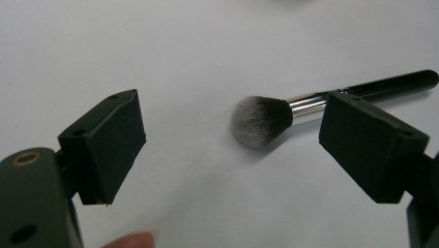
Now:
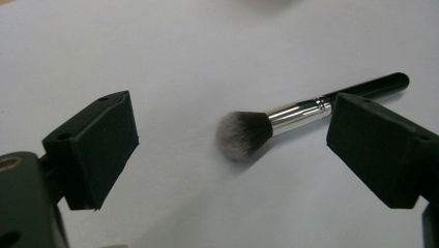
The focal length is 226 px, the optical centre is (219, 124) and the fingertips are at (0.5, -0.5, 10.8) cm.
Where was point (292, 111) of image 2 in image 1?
[313, 101]
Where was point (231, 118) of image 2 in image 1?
[250, 101]
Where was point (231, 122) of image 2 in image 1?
[250, 106]
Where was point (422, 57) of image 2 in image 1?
out of view
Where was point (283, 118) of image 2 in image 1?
[302, 107]
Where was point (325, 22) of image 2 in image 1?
[347, 17]
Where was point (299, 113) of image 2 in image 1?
[320, 103]
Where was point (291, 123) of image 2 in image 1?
[310, 113]
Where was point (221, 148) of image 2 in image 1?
[236, 133]
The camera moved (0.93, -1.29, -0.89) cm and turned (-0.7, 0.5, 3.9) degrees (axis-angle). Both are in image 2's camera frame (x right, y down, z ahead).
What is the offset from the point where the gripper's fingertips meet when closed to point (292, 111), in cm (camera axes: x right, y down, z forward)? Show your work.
Match in image 1: (313, 101)
Lens distortion: small
Without the rotation = (313, 101) rotated by (0.7, -0.5, -3.9) degrees = (309, 92)
Disparity in y = 92 - 111 = -19 px
Pixels from centre = 92 - 124 = -32 px
Depth = (focal length · move down - pixels from centre · move ahead) / disparity = (226 · (-1.29) - (-32) · (-0.89)) / (-19) = (-291.54 - 28.48) / (-19) = -320.02 / (-19) = 16.8 cm
Right of the camera = (x - centre x) · depth / focal length = (292 - 219) · 16.8 / 226 = 5.4 cm
Down from the camera = (y - centre y) · depth / focal length = (111 - 124) · 16.8 / 226 = -1.0 cm
From the fingertips = (right, down, depth) - fingertips = (5.4, -1.0, 16.8) - (0.5, -0.5, 10.8) = (4.9, -0.5, 6.0) cm
Between the fingers? no
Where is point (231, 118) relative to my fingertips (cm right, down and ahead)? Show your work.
Match in image 1: (250, 101)
Lens distortion: small
Without the rotation = (250, 101) rotated by (0.7, -0.5, -3.9) degrees = (246, 96)
Disparity in y = 96 - 118 = -22 px
Pixels from centre = 96 - 124 = -28 px
Depth = (focal length · move down - pixels from centre · move ahead) / disparity = (226 · (-1.29) - (-28) · (-0.89)) / (-22) = (-291.54 - 24.92) / (-22) = -316.46 / (-22) = 14.4 cm
Right of the camera = (x - centre x) · depth / focal length = (231 - 219) · 14.4 / 226 = 0.8 cm
Down from the camera = (y - centre y) · depth / focal length = (118 - 124) · 14.4 / 226 = -0.4 cm
From the fingertips = (right, down, depth) - fingertips = (0.8, -0.4, 14.4) - (0.5, -0.5, 10.8) = (0.3, 0.1, 3.6) cm
Between the fingers? no
